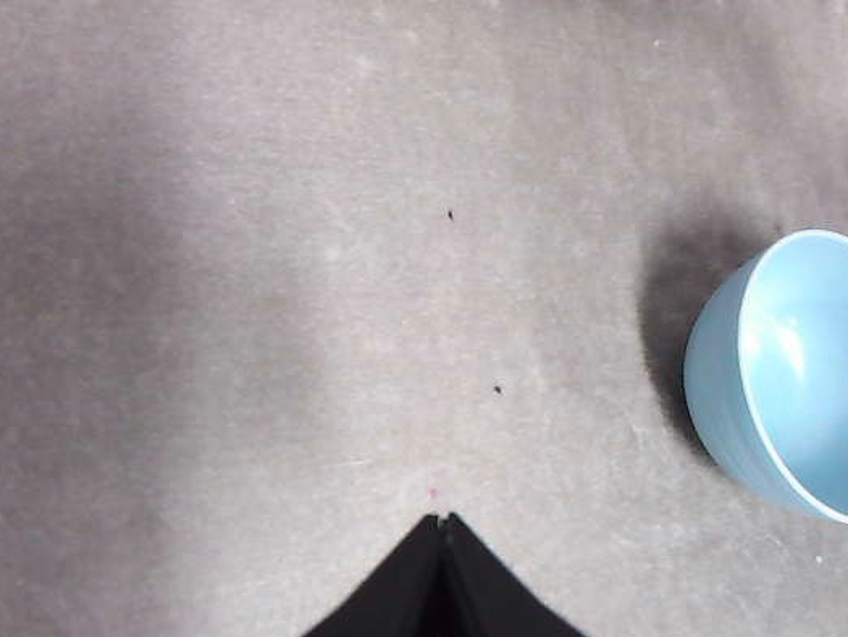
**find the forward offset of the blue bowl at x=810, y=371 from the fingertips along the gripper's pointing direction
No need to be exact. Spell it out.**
Twenty-three centimetres

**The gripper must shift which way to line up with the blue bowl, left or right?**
Right

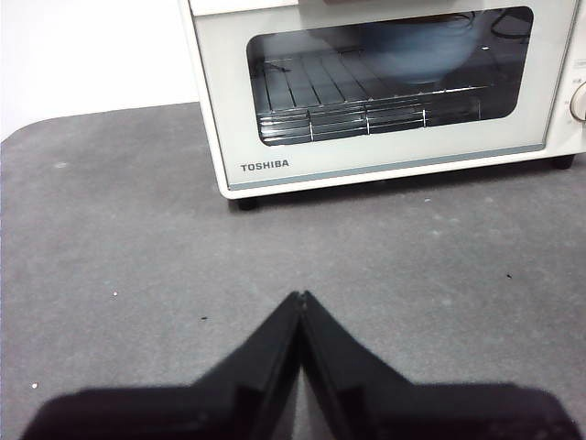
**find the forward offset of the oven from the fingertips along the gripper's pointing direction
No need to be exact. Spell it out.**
Twenty-five centimetres

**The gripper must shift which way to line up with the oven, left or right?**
Right

